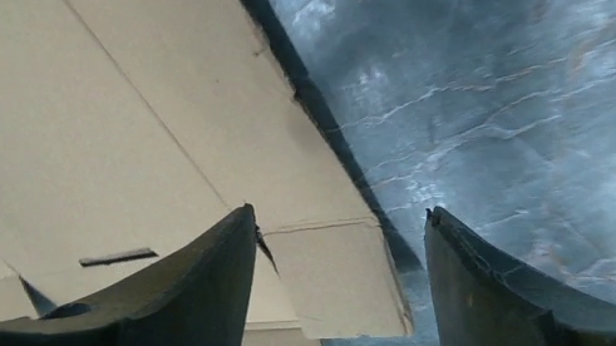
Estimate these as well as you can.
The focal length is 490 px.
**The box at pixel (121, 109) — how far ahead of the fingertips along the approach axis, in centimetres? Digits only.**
5.1

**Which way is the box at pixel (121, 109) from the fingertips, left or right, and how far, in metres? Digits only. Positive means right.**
-0.082

